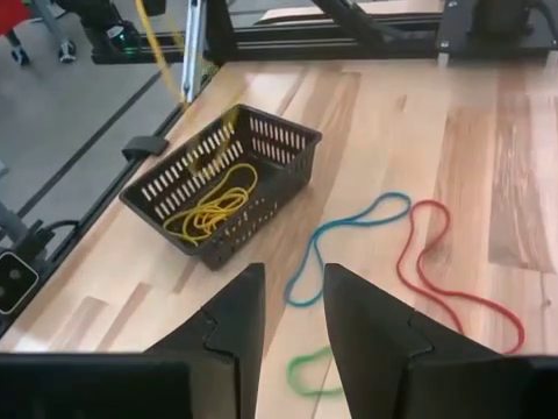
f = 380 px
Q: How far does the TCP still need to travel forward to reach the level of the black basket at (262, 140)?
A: 28.7 centimeters
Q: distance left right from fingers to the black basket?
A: Left by 1.0 centimeters
